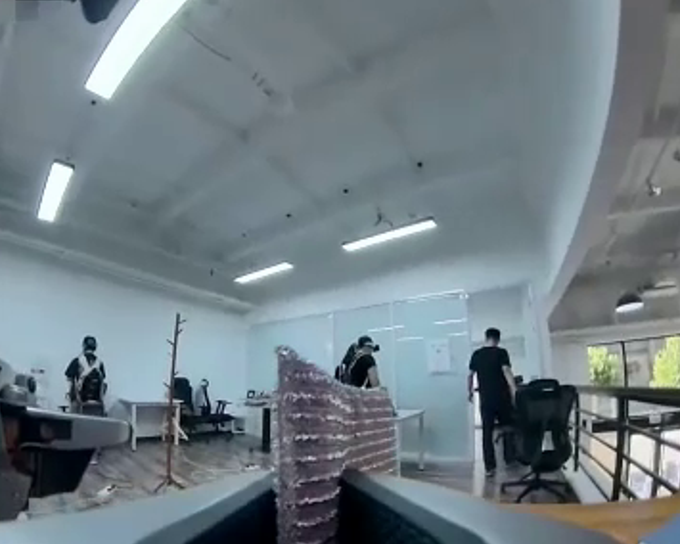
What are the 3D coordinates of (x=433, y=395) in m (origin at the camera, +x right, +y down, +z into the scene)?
(1.362, 1.703, 3.762)

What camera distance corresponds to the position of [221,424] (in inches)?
186.52

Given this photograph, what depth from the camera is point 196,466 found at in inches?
109.44

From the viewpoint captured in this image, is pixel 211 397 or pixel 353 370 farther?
pixel 211 397

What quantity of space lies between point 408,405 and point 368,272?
223.8 cm

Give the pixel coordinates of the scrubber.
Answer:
(317, 489)

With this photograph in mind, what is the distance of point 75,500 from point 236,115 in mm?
3991

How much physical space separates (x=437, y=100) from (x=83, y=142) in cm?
395.5

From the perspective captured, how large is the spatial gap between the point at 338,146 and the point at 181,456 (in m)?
4.531

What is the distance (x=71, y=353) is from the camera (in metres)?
3.135

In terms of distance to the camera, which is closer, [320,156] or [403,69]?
[403,69]

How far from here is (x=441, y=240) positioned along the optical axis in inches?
177.22

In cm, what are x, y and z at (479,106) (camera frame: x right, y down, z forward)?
(145.7, -177.2, 281.5)

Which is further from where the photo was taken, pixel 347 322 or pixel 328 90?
pixel 347 322

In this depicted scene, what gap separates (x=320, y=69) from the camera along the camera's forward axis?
2531 mm

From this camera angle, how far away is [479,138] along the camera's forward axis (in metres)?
3.210

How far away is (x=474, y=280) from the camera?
4068mm

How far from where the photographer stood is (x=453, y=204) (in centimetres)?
423.7
